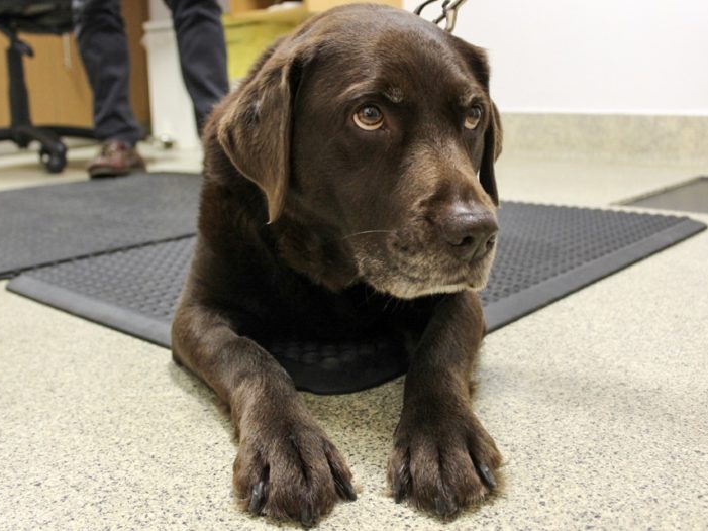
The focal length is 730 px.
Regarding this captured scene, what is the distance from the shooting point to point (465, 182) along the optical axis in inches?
37.7

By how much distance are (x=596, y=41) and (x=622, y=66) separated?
0.57ft

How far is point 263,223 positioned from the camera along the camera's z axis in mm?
1173

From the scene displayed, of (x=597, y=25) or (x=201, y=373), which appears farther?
(x=597, y=25)

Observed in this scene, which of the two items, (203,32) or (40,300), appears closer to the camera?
(40,300)

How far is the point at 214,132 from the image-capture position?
1.27 meters

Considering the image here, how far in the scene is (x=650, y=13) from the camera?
3.18 metres

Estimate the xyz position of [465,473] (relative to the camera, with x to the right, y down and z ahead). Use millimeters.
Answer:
(122, 229, 805)

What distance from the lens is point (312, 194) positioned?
1080 mm

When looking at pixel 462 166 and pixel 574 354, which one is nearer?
pixel 462 166

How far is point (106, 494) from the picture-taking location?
33.1 inches

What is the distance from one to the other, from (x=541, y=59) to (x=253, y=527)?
3273 millimetres

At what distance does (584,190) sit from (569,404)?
6.20 ft

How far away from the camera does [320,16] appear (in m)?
1.21

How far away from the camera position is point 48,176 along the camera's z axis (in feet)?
12.4

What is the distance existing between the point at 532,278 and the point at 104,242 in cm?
122

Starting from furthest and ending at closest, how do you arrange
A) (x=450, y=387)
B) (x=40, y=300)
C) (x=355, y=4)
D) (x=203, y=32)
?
(x=203, y=32)
(x=40, y=300)
(x=355, y=4)
(x=450, y=387)

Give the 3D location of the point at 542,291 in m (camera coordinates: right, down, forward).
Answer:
(0.40, 0.06, 1.57)

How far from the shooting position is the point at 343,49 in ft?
3.46

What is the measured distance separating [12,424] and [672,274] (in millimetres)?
1429

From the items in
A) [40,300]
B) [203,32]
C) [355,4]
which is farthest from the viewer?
[203,32]

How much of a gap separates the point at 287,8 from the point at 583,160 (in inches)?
64.5

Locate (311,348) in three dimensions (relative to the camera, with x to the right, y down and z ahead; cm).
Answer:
(-7, 14, 123)
